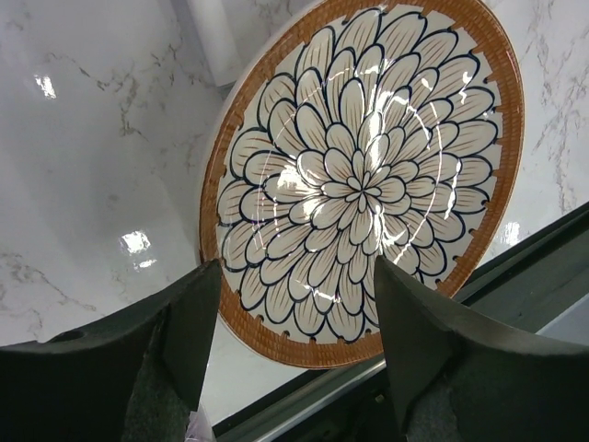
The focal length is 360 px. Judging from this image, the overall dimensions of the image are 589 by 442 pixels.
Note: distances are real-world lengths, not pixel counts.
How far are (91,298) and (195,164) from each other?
0.08 metres

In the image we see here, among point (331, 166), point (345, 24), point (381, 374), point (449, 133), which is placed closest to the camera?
point (345, 24)

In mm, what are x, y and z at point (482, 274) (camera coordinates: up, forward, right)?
(-49, 333, 170)

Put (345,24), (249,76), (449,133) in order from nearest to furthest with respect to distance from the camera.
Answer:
(249,76)
(345,24)
(449,133)

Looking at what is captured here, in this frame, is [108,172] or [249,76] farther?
[108,172]

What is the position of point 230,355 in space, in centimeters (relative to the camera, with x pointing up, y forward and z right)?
(-8.3, 22.4, -4.3)

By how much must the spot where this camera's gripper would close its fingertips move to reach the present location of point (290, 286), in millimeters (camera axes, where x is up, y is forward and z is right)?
(-19, 59, -4)

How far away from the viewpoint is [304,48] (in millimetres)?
147

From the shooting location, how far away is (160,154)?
0.525ft

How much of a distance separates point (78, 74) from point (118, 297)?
0.10m

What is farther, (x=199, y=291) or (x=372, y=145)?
(x=372, y=145)

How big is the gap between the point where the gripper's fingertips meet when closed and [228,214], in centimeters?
4.1

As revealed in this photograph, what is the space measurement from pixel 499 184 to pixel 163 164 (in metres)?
0.20

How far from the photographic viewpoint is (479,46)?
0.18 m

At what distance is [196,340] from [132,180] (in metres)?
0.08

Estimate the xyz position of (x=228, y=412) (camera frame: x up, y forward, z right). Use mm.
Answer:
(-128, 242, -48)

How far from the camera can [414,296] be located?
9.8cm

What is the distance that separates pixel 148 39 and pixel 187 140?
1.67 inches

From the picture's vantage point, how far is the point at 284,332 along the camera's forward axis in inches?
7.85

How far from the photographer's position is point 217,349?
0.713ft

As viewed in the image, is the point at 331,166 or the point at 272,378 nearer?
the point at 331,166

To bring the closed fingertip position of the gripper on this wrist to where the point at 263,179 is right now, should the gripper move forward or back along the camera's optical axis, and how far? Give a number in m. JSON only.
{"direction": "forward", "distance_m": 0.028}

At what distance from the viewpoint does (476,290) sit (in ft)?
1.11

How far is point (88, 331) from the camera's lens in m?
0.08

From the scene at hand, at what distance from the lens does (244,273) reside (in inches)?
7.12

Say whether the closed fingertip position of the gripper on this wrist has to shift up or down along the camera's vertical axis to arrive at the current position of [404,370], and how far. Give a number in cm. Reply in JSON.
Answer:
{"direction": "down", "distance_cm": 2.4}

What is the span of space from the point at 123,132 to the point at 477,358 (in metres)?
0.15
